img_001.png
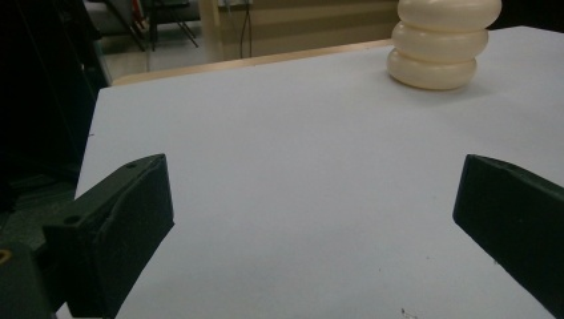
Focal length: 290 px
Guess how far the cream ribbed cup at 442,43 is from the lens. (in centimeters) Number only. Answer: 30.7
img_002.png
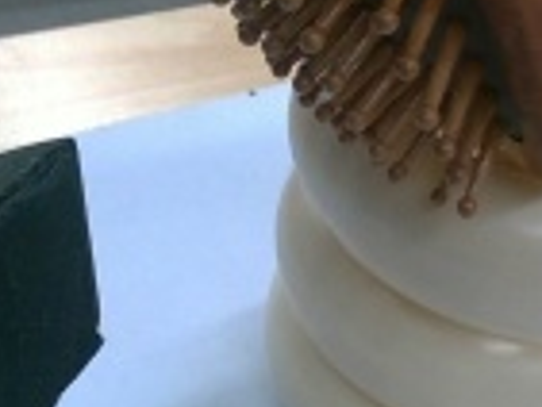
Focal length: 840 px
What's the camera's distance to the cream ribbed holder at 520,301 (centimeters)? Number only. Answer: 14.5
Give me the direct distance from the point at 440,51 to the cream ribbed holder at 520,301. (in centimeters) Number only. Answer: 6.0
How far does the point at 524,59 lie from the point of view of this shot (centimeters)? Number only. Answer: 10.0
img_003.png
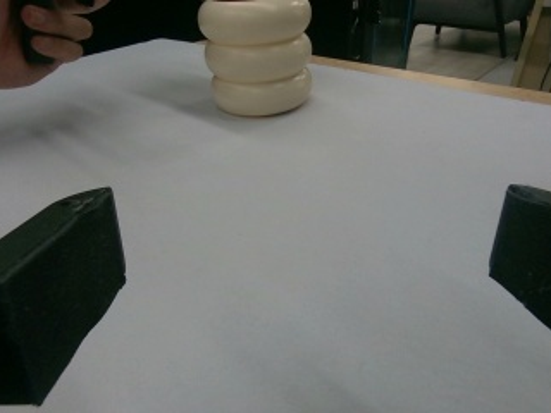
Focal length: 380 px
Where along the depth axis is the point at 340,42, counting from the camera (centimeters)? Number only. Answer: 149.7
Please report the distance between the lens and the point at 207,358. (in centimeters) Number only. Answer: 15.4
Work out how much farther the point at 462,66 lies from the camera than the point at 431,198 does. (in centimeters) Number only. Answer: 250.5
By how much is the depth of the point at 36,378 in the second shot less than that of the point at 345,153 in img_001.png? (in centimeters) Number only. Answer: 15.9
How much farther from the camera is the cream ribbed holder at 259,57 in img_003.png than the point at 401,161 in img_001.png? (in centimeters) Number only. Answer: 9.1
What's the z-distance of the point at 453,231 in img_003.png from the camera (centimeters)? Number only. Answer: 20.8
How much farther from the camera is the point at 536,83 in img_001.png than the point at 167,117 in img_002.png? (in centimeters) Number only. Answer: 5.2
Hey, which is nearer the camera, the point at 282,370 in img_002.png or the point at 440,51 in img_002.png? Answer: point at 440,51 in img_002.png
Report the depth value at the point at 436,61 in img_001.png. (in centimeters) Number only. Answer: 32.0
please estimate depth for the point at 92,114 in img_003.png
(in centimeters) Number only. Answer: 39.4
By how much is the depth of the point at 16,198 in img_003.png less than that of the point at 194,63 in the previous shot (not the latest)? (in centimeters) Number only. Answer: 10.5
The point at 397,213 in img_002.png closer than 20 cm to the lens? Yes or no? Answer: Yes.
